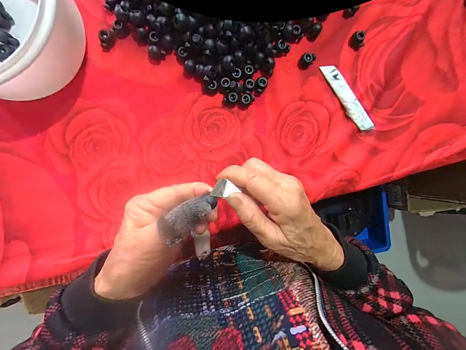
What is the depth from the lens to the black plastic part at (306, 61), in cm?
25.5
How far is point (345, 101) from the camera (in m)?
0.259
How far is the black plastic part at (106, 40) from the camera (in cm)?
23.5
